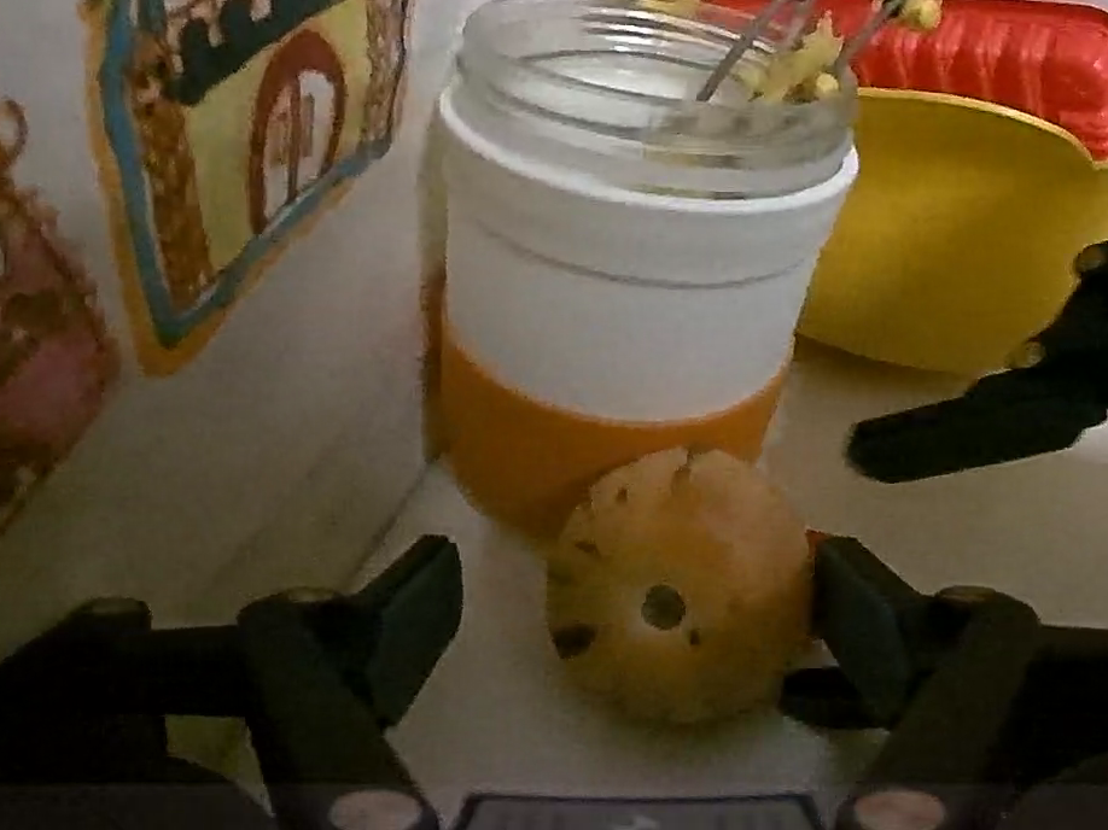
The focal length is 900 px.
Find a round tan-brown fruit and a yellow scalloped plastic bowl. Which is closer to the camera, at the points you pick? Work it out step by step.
Round tan-brown fruit: at (678, 576), depth ≈ 14.2 cm
Yellow scalloped plastic bowl: at (967, 222), depth ≈ 21.0 cm
Comparison: 14.2 < 21.0
Answer: round tan-brown fruit
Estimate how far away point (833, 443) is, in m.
0.246
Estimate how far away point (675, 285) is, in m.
0.157
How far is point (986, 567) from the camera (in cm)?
21.1
